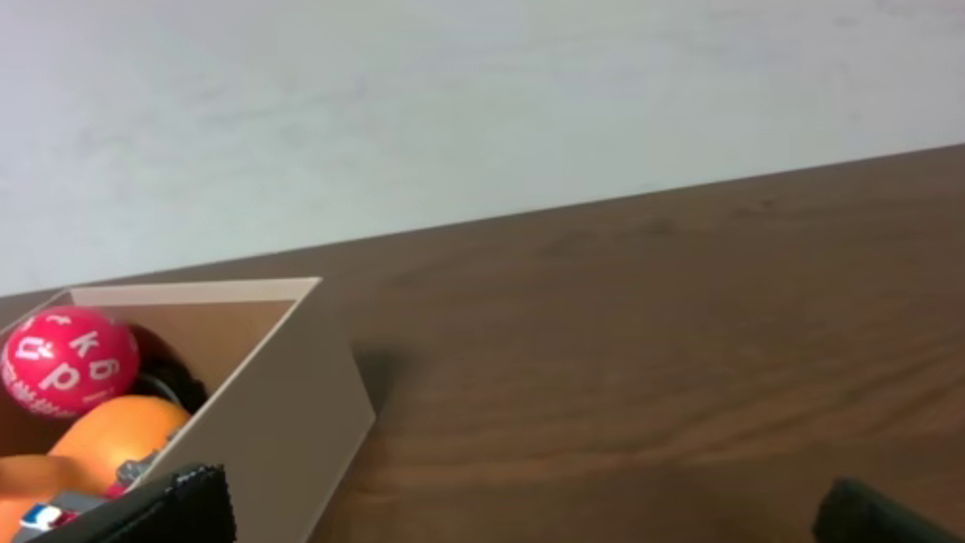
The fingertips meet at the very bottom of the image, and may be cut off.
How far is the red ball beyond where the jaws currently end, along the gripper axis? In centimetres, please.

22.1 centimeters

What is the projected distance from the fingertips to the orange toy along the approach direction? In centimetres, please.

19.1 centimeters

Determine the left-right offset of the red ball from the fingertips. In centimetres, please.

left by 24.5 centimeters

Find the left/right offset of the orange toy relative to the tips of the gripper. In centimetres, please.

left by 20.7 centimeters

